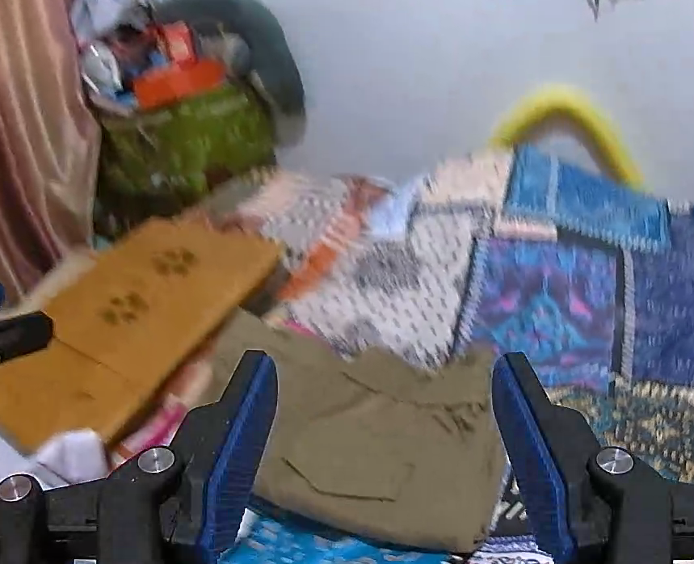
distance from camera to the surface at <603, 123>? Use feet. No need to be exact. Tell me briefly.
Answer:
Approximately 4 ft.
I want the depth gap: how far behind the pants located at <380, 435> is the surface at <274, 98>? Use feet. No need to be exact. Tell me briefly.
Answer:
The surface at <274, 98> is farther by 4 ft.
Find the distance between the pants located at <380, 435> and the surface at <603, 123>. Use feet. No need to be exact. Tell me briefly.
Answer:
Approximately 4 ft.
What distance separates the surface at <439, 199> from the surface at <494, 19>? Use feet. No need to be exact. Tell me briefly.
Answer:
It's about 3 ft.
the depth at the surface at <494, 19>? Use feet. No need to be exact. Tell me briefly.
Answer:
4 ft or so.
